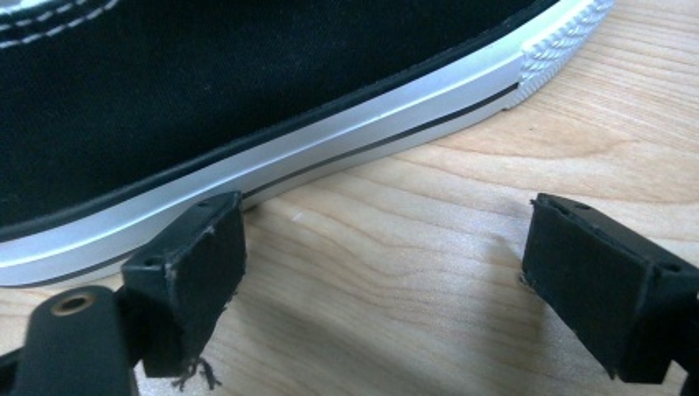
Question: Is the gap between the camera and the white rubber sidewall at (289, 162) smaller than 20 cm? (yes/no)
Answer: Yes.

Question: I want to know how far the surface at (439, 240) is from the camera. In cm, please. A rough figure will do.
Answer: The depth is 10 cm.

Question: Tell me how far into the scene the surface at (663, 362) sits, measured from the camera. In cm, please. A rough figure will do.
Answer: It's 6 cm away.

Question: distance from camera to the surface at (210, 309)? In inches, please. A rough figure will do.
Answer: Maybe 3 in.

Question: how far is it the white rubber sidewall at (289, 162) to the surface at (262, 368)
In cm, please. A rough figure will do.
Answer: Best guess: 5 cm.

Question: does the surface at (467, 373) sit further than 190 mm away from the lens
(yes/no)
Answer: No.

